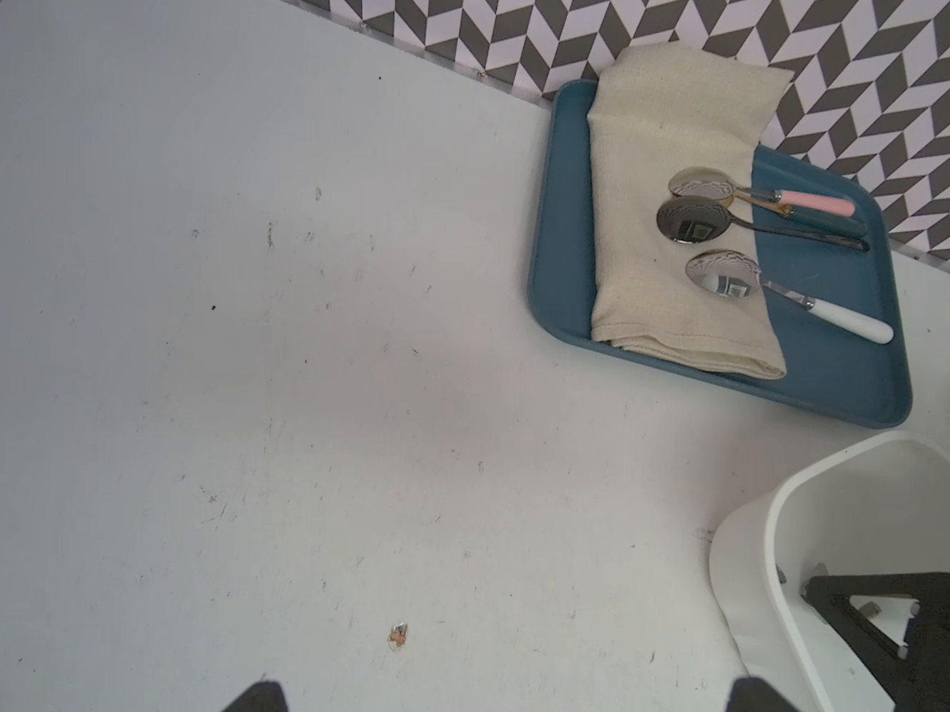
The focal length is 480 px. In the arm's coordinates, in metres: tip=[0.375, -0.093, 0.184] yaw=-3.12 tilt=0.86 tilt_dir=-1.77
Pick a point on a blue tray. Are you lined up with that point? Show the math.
Blue tray: pixel (845, 378)
Where the gripper would land if it went straight down: (384, 629)
Error right in the image ≈ 0.347 m
Error up in the image ≈ 0.166 m
Image right, in the arm's axes = (cos(yaw), sin(yaw)) = (cos(-3.12), sin(-3.12)) = (-1.000, -0.022)
Image up, in the arm's axes = (-sin(yaw), cos(yaw)) = (0.022, -1.000)
Move = error right × image right + error up × image up = 0.347 × (-1.000, -0.022) + 0.166 × (0.022, -1.000) = (-0.343, -0.174) m
Target = tip + move = (0.375, -0.093) + (-0.343, -0.174) = (0.032, -0.267) m
Length of the move = √((-0.343)² + (-0.174)²) = 0.385 m
Lined up (within 0.02 m)? 0.385 ≥ 0.02, so no
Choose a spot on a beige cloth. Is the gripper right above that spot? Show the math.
Beige cloth: pixel (683, 107)
Where the gripper would land if it went straight down: (384, 629)
Error right in the image ≈ 0.208 m
Error up in the image ≈ 0.352 m
Image right, in the arm's axes = (cos(yaw), sin(yaw)) = (cos(-3.12), sin(-3.12)) = (-1.000, -0.022)
Image up, in the arm's axes = (-sin(yaw), cos(yaw)) = (0.022, -1.000)
Move = error right × image right + error up × image up = 0.208 × (-1.000, -0.022) + 0.352 × (0.022, -1.000) = (-0.200, -0.357) m
Target = tip + move = (0.375, -0.093) + (-0.200, -0.357) = (0.175, -0.450) m
Length of the move = √((-0.200)² + (-0.357)²) = 0.409 m
Lined up (within 0.02 m)? 0.409 ≥ 0.02, so no
